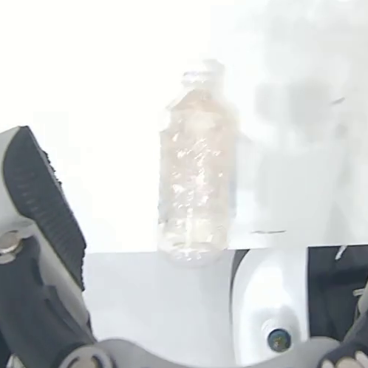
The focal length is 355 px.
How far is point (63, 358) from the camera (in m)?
0.064
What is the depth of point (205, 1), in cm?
32.3
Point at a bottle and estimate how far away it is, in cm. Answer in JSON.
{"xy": [195, 167], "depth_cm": 30.2}
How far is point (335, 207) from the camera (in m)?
0.356
